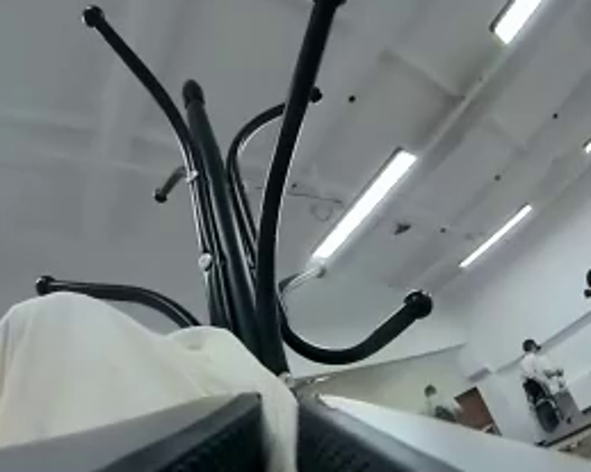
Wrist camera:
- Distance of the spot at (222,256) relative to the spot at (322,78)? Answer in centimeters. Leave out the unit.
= 275.5
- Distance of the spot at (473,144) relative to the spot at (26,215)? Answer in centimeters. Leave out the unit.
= 464.2
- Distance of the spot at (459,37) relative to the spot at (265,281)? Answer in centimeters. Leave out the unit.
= 330.1
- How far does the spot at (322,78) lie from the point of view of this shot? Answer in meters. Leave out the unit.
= 2.682
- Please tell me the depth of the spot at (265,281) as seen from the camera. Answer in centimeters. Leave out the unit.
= 23.6
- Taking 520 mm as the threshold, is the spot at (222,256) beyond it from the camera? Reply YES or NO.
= NO
